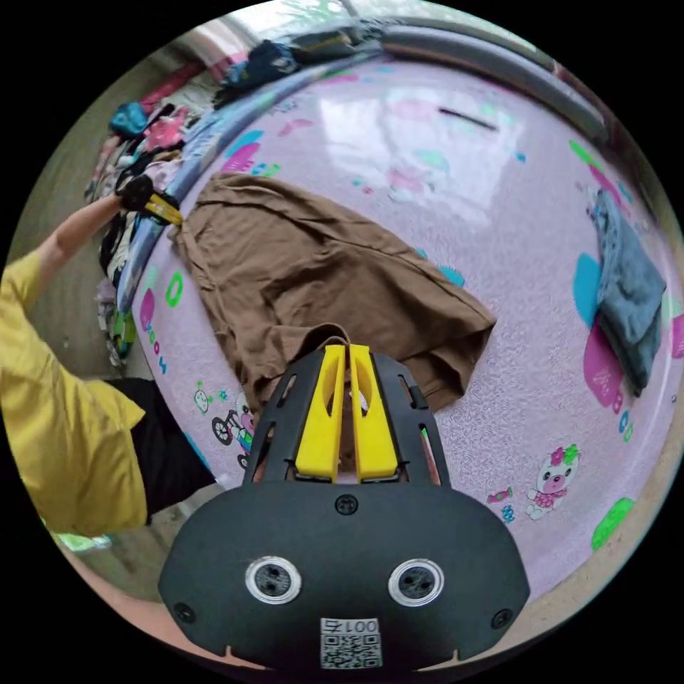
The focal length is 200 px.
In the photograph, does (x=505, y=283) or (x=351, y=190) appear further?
(x=351, y=190)

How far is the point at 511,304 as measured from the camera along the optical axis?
220mm

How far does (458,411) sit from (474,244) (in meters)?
0.24

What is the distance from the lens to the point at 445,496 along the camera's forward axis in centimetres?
4.4

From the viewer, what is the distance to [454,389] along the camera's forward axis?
0.782 ft

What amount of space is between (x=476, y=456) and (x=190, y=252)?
747 mm

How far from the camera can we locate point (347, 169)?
298 millimetres

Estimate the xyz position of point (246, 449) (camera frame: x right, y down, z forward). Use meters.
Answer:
(-0.197, 0.202, 0.344)

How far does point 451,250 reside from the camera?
24.7 centimetres

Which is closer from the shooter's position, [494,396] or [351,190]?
[494,396]

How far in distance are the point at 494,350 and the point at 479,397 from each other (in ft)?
0.22

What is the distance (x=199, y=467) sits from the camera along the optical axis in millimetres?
395

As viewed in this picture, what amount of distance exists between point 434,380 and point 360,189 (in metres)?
0.34

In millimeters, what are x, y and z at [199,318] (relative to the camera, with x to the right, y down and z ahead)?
(-335, -72, 391)

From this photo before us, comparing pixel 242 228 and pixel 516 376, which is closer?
pixel 516 376

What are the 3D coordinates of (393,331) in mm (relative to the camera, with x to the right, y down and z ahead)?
(65, -23, 258)

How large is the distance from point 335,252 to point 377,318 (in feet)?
0.38

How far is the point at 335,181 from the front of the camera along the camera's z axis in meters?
0.30

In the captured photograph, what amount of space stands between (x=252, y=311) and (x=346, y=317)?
0.18 meters

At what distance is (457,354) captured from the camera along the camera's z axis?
22.9cm

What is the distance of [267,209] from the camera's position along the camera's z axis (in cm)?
33.8
